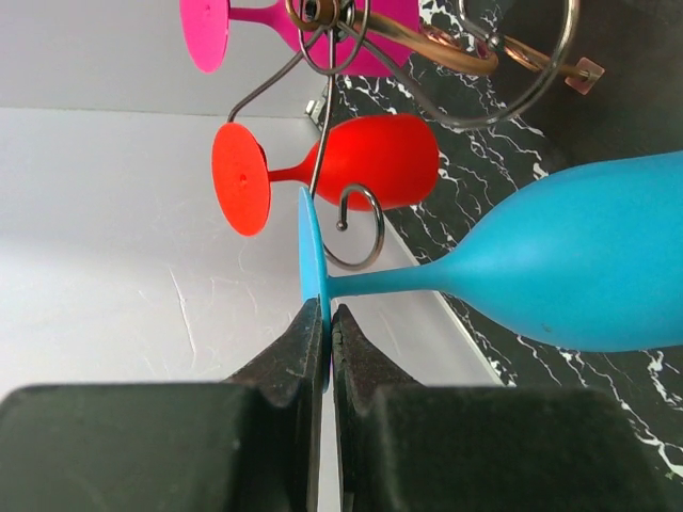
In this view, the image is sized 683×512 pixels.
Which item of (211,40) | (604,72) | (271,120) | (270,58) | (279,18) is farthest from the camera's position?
(271,120)

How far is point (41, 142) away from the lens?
1.587ft

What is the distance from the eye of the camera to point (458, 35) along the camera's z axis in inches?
19.53

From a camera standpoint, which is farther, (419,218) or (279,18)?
(419,218)

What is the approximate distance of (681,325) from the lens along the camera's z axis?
144 mm

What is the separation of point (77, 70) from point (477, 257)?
1.810ft

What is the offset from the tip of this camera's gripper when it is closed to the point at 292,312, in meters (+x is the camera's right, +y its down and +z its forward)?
(-0.047, 0.045, 0.353)

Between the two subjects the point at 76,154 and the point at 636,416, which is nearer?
the point at 636,416

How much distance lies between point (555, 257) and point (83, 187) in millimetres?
497

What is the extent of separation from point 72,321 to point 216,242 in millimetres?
178

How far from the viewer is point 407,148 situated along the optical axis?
1.081 ft

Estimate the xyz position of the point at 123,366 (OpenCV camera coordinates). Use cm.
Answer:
(-19.5, 10.0, 38.4)

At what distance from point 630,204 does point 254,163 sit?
0.197 meters

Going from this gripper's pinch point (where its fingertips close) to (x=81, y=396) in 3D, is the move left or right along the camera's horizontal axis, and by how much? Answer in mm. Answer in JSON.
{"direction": "left", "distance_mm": 18}

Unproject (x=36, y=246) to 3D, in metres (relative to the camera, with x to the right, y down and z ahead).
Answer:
(-0.295, -0.012, 0.411)

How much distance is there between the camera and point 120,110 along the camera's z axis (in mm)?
569

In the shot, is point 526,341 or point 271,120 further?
point 271,120

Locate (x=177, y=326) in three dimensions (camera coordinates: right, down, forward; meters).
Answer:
(-0.160, 0.070, 0.429)

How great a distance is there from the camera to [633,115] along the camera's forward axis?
1.191 feet

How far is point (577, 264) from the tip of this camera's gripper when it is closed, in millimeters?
89

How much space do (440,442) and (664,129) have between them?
43.5 cm

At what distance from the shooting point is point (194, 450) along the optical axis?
30 mm

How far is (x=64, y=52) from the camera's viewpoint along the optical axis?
1.574 ft

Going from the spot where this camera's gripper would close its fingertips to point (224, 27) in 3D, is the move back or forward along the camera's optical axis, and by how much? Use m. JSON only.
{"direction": "forward", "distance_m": 0.107}

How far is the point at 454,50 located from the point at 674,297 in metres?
0.170

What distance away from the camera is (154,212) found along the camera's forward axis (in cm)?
49.7

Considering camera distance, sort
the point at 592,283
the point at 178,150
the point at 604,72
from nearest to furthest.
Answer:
the point at 592,283 → the point at 604,72 → the point at 178,150
